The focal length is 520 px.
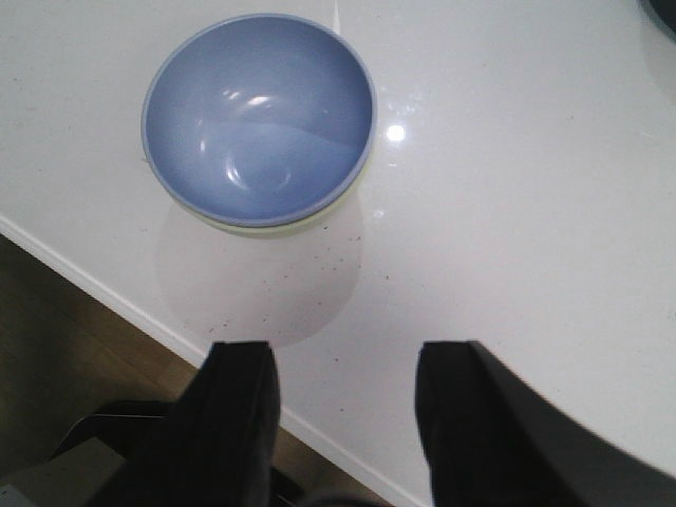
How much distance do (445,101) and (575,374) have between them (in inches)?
8.04

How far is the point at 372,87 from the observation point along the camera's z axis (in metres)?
0.304

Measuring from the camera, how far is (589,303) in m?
0.325

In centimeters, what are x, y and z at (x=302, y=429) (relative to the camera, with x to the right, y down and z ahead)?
(-1.9, 11.0, 30.5)

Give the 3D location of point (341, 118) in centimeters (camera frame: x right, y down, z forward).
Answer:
(0.5, -8.0, 33.8)

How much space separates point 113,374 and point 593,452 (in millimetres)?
1120

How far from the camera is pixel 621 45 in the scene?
0.395 m

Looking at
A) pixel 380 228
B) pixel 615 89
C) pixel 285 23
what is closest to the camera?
pixel 285 23

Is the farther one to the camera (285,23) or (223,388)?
(285,23)

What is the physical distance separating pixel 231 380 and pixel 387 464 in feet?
0.750

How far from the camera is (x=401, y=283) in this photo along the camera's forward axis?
0.334m

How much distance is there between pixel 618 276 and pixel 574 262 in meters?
0.027

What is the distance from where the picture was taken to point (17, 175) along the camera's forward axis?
0.371 metres

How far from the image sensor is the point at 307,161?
0.350 metres

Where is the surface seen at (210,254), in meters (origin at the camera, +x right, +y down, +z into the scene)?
(-0.082, 0.008, 0.346)

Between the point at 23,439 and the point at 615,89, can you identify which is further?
the point at 23,439

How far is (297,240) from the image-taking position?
34.7cm

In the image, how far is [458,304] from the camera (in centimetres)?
32.8

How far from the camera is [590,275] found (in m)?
0.332

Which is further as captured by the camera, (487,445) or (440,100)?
(440,100)

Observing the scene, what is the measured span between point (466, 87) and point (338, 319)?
198 mm

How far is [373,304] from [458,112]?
0.515ft

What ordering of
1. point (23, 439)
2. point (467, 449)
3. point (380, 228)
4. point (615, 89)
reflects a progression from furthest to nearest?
point (23, 439) → point (615, 89) → point (380, 228) → point (467, 449)
